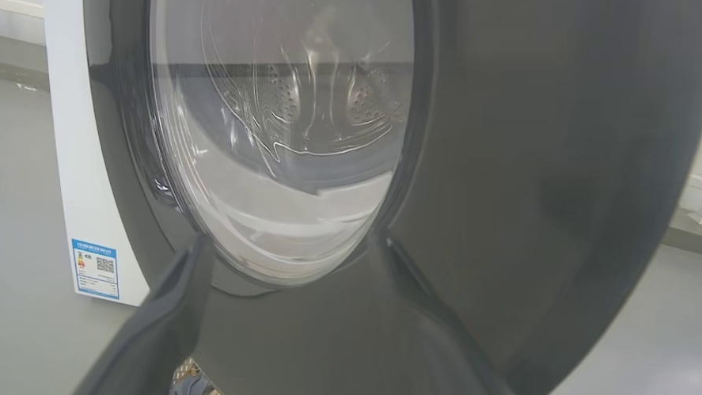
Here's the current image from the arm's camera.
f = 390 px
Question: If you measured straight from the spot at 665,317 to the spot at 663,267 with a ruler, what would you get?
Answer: 321 mm

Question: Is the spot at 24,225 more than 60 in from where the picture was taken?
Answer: No

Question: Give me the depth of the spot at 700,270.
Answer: 1425 mm

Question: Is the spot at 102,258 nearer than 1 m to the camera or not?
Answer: Yes

